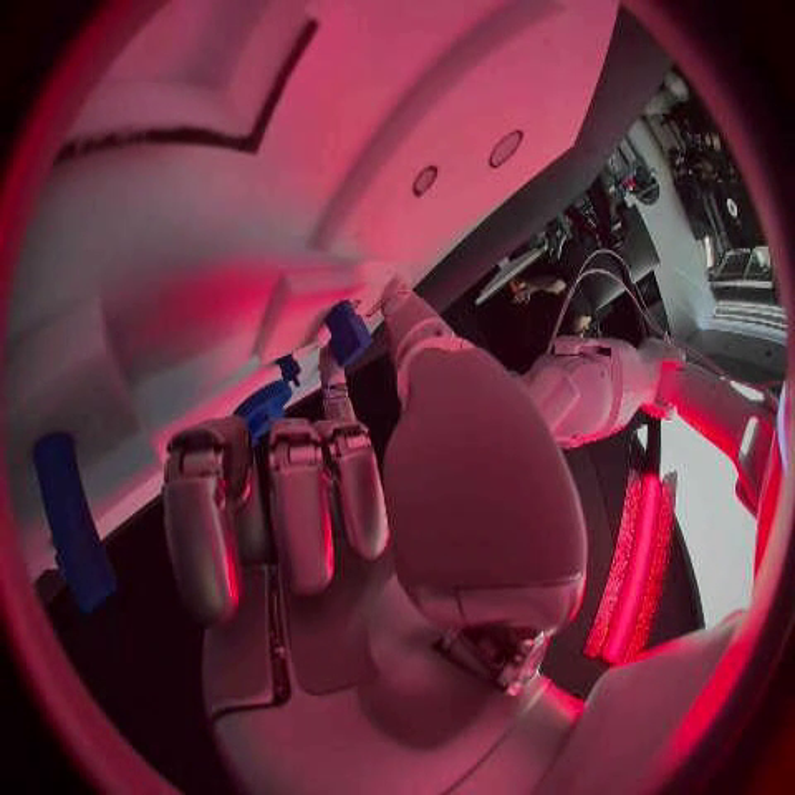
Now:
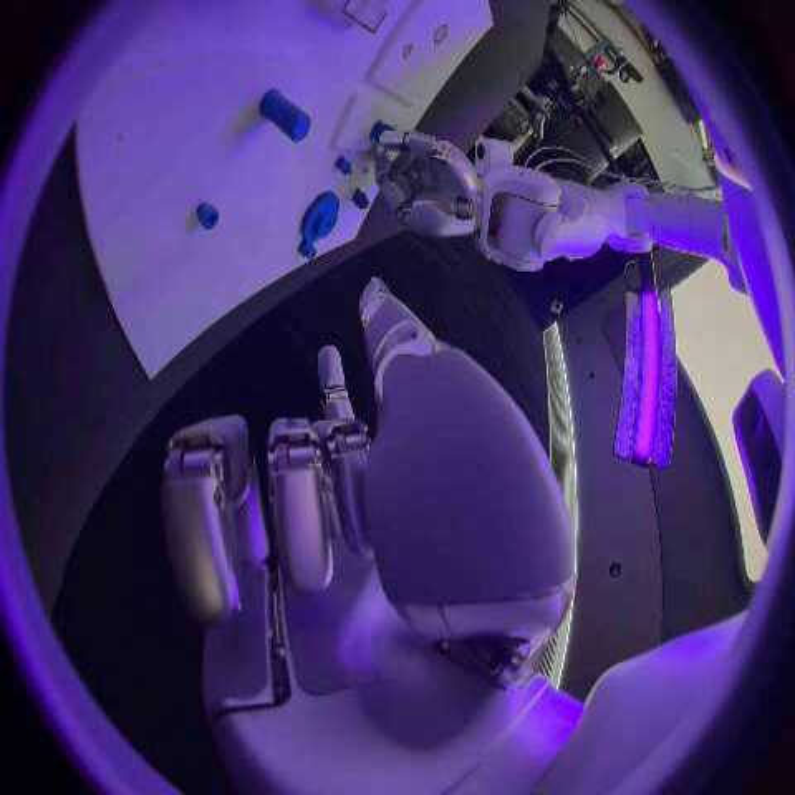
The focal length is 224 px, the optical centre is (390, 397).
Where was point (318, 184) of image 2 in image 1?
[248, 388]
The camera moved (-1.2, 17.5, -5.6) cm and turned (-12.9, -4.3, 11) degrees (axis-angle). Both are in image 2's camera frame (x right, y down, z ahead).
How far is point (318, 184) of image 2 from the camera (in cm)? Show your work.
In image 1: (248, 388)
Lens distortion: too large to triangulate
Estimated depth ≈ 20.3 cm
